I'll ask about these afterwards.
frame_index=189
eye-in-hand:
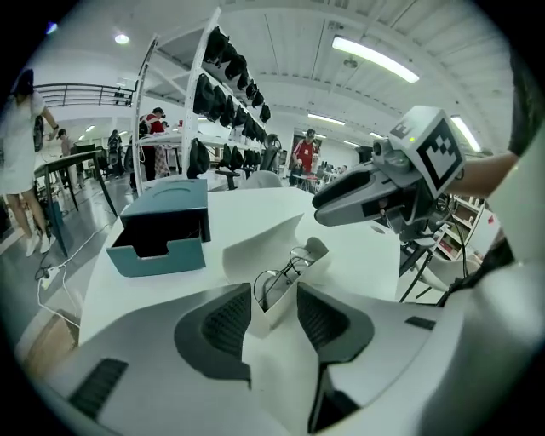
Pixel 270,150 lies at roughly one hundred nine centimetres from the camera.
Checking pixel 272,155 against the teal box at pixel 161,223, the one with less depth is the teal box at pixel 161,223.
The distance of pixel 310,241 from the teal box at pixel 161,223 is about twenty-six centimetres.
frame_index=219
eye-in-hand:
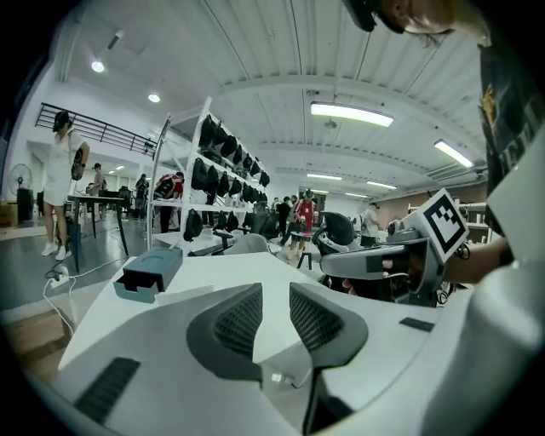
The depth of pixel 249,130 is two hundred sixty-seven centimetres.
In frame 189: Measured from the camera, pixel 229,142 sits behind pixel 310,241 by eighty-two centimetres.
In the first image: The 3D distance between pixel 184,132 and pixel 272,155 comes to seventy-six centimetres.
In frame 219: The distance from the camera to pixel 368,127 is one hundred eighty-two centimetres.
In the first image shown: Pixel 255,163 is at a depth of one hundred eighty-two centimetres.
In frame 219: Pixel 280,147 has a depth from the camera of three hundred fourteen centimetres.
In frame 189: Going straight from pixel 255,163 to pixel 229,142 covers seventy-eight centimetres.
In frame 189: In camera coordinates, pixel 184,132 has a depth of fifty-six centimetres.
